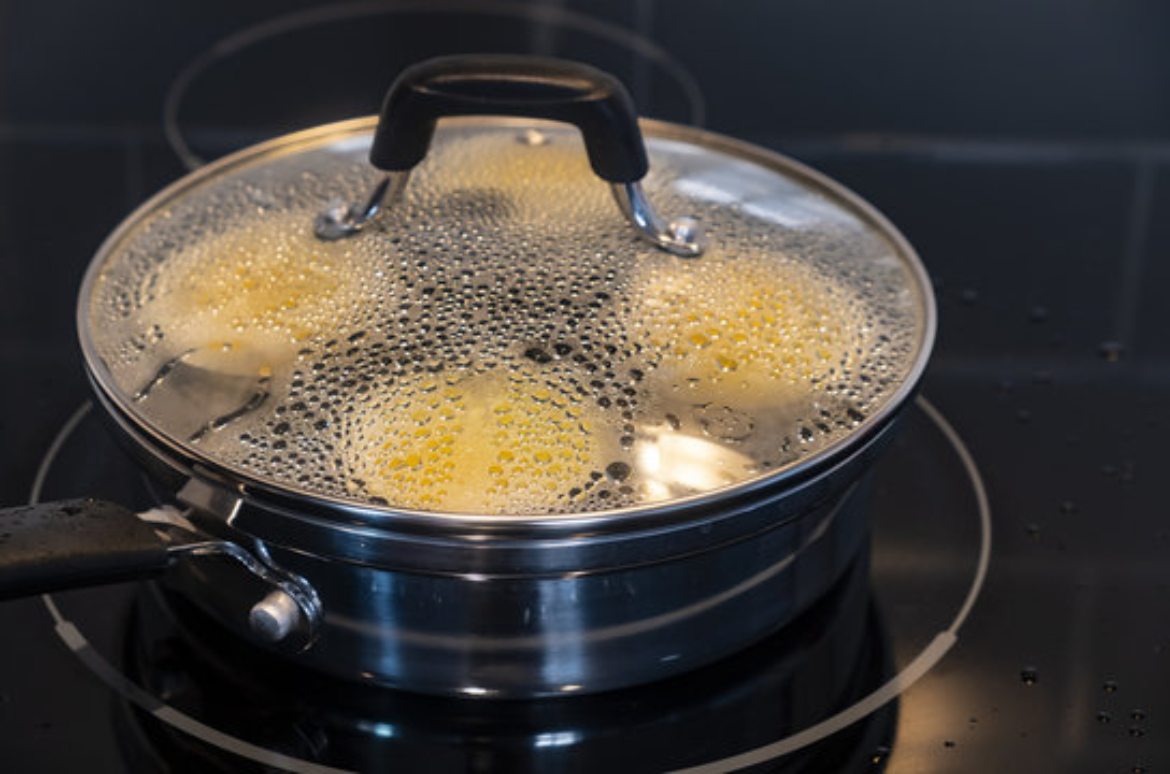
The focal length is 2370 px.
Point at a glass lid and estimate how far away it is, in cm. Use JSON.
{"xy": [506, 319], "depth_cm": 67.4}
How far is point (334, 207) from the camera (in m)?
0.724
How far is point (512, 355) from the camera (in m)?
0.662
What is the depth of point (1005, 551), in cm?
73.6
